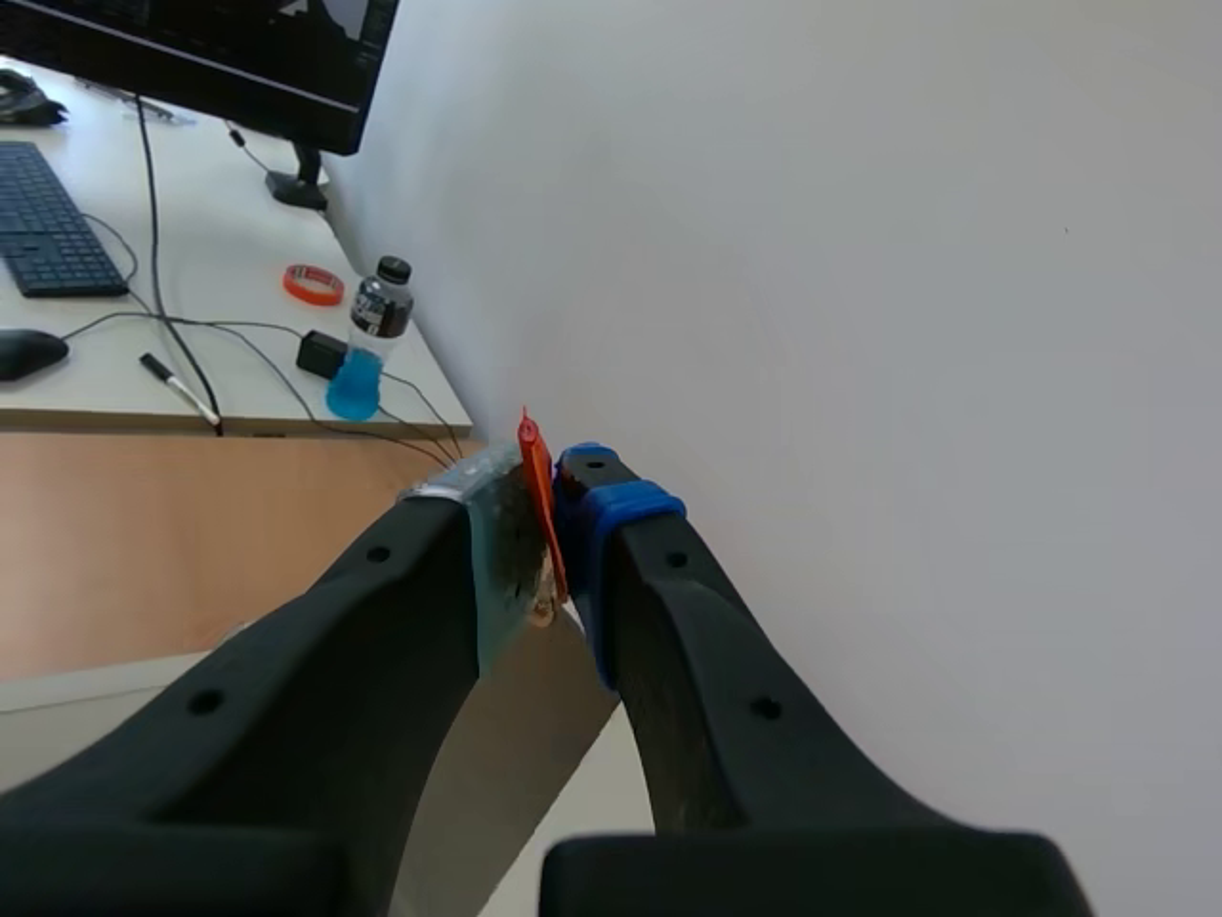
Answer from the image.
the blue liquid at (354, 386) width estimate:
6.2 cm
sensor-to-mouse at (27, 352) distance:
80.8 cm
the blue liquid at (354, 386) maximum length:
9.5 cm
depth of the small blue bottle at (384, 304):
90.3 cm
